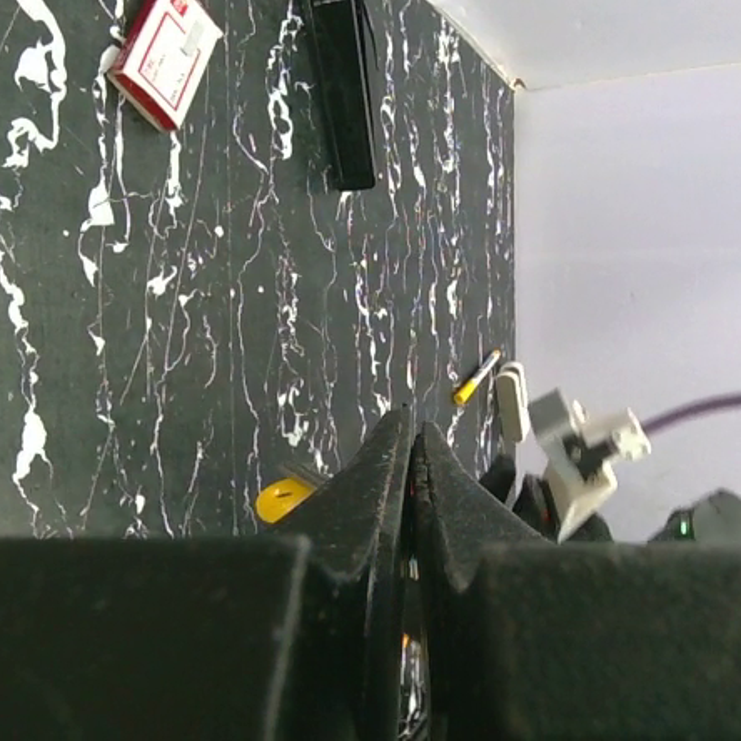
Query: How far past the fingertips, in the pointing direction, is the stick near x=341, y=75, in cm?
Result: Roughly 35.5 cm.
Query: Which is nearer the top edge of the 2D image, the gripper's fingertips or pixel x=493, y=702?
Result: The gripper's fingertips are closer to the top edge than pixel x=493, y=702.
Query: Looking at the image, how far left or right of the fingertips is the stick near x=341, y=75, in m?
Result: 0.053 m to the left to line up with the stick near x=341, y=75.
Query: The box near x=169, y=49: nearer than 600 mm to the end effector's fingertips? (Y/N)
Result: Y
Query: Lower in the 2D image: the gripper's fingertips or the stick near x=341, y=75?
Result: The gripper's fingertips are lower in the 2D image.
